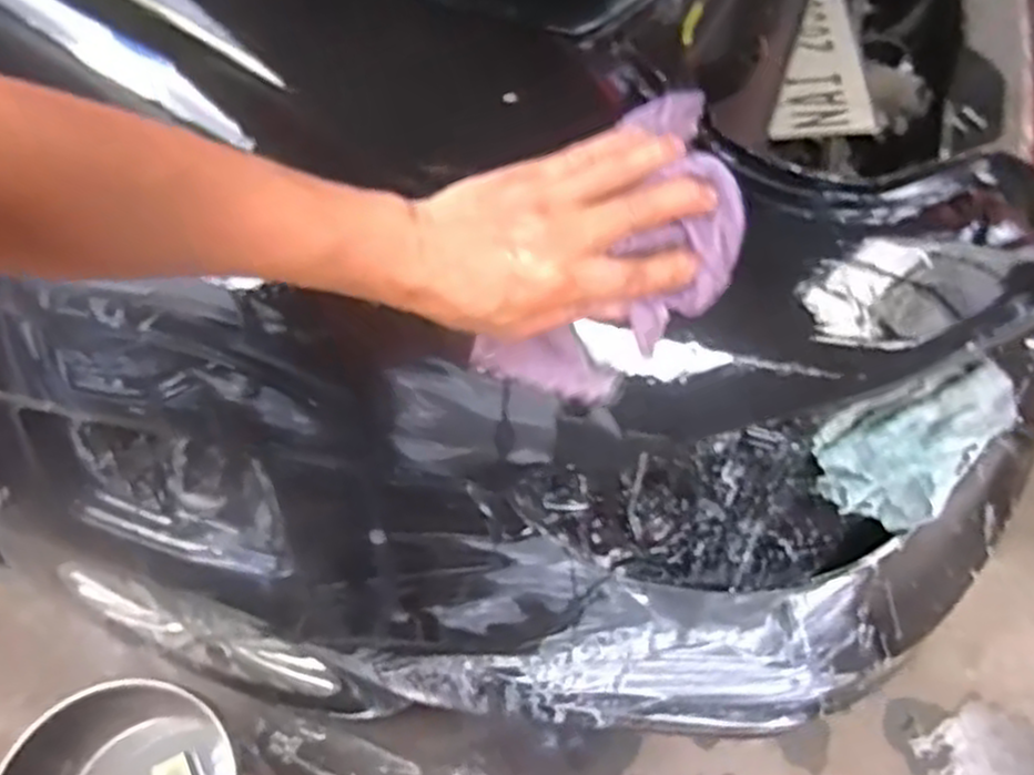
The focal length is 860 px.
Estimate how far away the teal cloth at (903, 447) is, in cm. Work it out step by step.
Endpoints: (820, 493), (1020, 416)
Physical size: about 16.2 cm
Size in the image = sqrt((1020 - 820)^2 + (493 - 416)^2) = 214 px
Distance = focal length * physical size / size in the image = 860 * 16.2 / 214 = 65.1 cm
